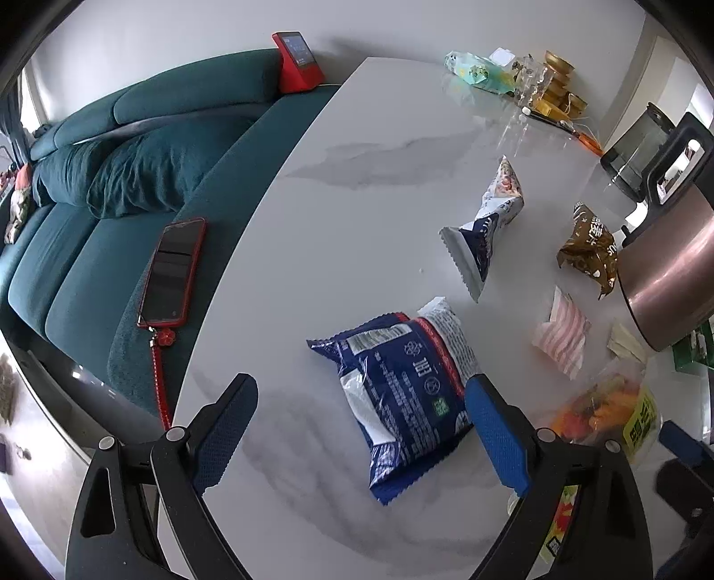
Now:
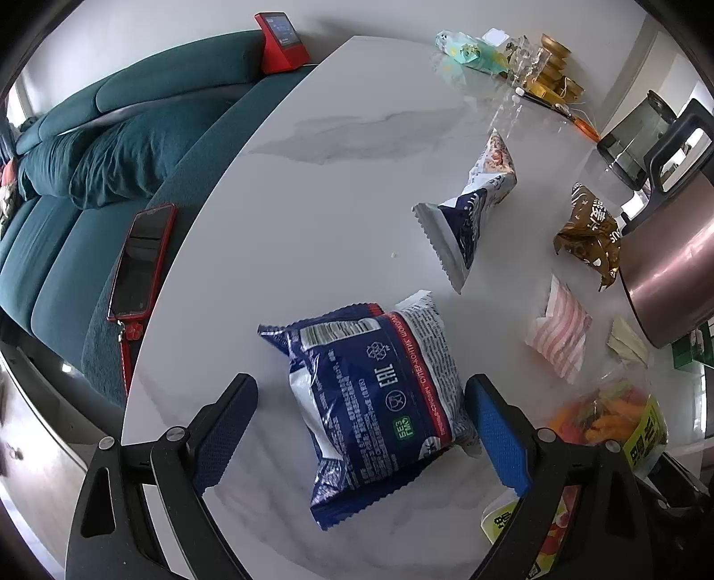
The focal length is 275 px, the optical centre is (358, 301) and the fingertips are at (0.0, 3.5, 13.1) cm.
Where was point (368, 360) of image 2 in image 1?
[406, 357]
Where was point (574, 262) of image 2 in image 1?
[576, 274]
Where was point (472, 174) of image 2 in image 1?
[485, 199]
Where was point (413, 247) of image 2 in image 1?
[435, 264]
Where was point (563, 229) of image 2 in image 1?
[565, 245]
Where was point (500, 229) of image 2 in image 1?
[510, 247]
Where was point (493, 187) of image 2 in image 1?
[504, 211]
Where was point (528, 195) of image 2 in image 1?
[535, 214]
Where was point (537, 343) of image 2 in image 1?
[543, 344]
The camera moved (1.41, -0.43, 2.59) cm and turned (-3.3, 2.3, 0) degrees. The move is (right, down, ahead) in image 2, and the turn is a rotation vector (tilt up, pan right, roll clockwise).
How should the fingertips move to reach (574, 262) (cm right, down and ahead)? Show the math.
In image 1: (576, 274)
Lens distortion: too large to triangulate
Estimated depth ≈ 18.0 cm
Right of the camera ≈ 18.6 cm
Down from the camera ≈ -3.4 cm
Offset = (right, down, depth) - fingertips = (18.6, -3.4, 18.0) - (0.0, 3.5, 13.1) = (18.6, -6.9, 4.9) cm
Between the fingers? no
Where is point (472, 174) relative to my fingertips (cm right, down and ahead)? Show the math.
In image 1: (485, 199)
Lens distortion: too large to triangulate
Estimated depth ≈ 17.5 cm
Right of the camera ≈ 8.4 cm
Down from the camera ≈ -9.4 cm
Offset = (right, down, depth) - fingertips = (8.4, -9.4, 17.5) - (0.0, 3.5, 13.1) = (8.4, -12.9, 4.4) cm
Between the fingers? no
